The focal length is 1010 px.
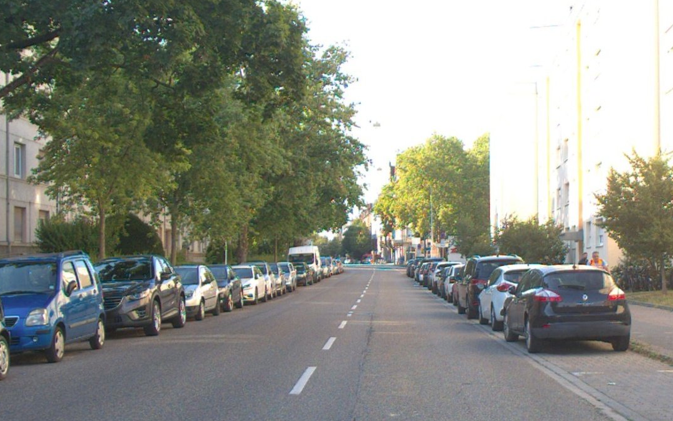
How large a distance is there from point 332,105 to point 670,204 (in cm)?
4100

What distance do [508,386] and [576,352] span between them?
17.1 feet

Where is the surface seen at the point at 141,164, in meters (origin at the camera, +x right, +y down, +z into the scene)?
(-6.71, -1.51, 35.46)

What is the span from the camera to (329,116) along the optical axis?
232 feet

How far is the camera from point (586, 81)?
5593 cm

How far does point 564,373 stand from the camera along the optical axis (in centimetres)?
1398

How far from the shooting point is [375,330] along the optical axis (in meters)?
23.2

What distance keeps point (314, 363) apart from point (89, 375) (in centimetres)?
343

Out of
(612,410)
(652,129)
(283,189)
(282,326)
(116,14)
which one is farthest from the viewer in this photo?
(283,189)

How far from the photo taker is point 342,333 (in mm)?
22154

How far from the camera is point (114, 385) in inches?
484

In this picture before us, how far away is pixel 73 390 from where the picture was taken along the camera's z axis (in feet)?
38.8

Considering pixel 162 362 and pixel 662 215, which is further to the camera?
pixel 662 215

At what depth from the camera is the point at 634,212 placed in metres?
33.0

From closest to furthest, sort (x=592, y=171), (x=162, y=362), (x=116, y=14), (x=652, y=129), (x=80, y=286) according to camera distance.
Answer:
(x=162, y=362) < (x=80, y=286) < (x=116, y=14) < (x=652, y=129) < (x=592, y=171)

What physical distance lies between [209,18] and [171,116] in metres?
8.45

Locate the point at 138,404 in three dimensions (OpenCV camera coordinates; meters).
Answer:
(-2.10, 1.97, 10.79)

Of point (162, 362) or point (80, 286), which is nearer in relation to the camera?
point (162, 362)

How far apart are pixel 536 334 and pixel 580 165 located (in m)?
43.8

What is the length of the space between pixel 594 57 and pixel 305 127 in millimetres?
25456

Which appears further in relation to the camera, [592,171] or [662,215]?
[592,171]

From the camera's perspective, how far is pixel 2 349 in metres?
13.4

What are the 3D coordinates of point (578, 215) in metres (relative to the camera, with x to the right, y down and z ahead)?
(14.40, 0.28, 59.04)
